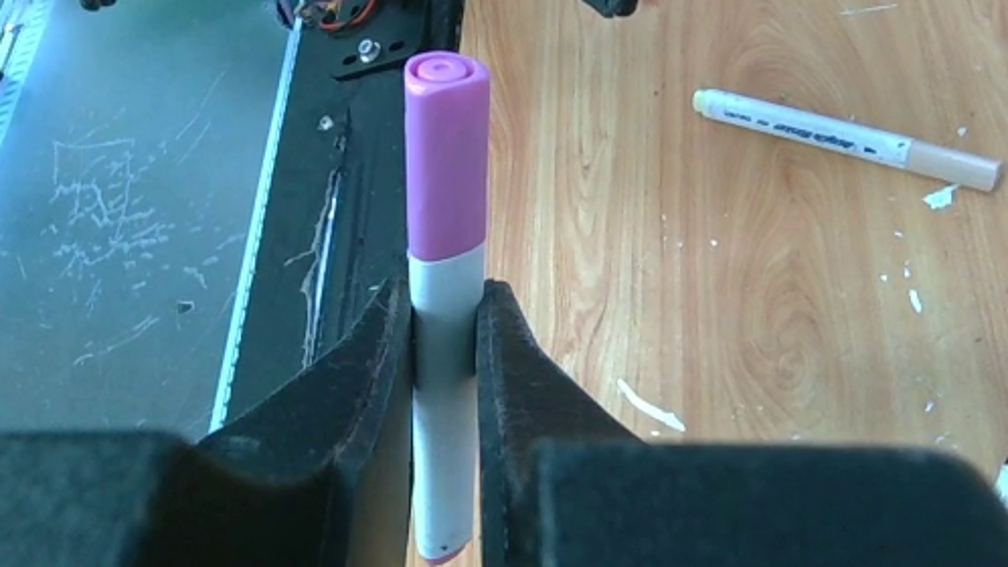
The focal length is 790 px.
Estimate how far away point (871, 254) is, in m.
0.299
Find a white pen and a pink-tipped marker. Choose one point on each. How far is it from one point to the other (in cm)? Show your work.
White pen: at (891, 150), depth ≈ 30.4 cm
Pink-tipped marker: at (446, 86), depth ≈ 10.5 cm
Difference in the image plane ≈ 16.3 cm
Depth difference = 30.4 - 10.5 = 19.9 cm
Straight-line distance = √(difference in the image plane² + depth difference²) = √(16.3² + 19.9²) = 25.7 cm
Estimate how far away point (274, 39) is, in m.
0.549
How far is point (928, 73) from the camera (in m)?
0.317
